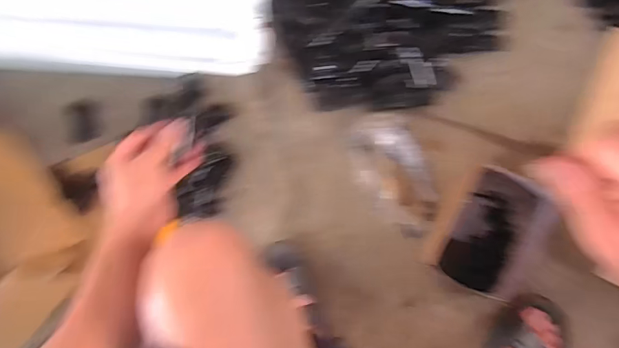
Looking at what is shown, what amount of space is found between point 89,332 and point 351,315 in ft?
1.493

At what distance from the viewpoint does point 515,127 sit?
0.713m

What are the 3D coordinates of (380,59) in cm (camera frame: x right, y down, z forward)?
(13.1, -21.3, 73.1)

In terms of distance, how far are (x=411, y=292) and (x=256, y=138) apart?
408mm

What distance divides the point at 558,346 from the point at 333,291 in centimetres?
37.9

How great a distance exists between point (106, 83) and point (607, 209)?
88.0 centimetres

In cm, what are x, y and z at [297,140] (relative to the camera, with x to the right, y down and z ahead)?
(-2.3, -6.5, 77.1)

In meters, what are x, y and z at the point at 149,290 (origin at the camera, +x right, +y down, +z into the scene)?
(-0.140, 0.101, 0.345)

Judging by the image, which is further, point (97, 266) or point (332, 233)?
point (332, 233)

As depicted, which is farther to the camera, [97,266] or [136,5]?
[136,5]

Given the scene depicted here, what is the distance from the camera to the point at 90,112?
0.854 m

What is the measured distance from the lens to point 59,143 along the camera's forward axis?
0.824 meters

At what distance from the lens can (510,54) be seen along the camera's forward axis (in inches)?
27.61

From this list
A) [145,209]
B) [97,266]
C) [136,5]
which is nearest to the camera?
[97,266]

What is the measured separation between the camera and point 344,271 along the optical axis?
2.374 ft

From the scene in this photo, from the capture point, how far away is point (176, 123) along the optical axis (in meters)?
0.502

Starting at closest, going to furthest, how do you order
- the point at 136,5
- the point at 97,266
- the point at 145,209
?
the point at 97,266
the point at 145,209
the point at 136,5

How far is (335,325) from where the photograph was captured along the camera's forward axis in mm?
712

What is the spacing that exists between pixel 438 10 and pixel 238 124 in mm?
442

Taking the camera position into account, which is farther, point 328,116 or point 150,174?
point 328,116

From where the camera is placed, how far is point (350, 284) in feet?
2.364

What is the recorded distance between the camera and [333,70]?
0.743 meters

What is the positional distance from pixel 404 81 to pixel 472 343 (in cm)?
48.5
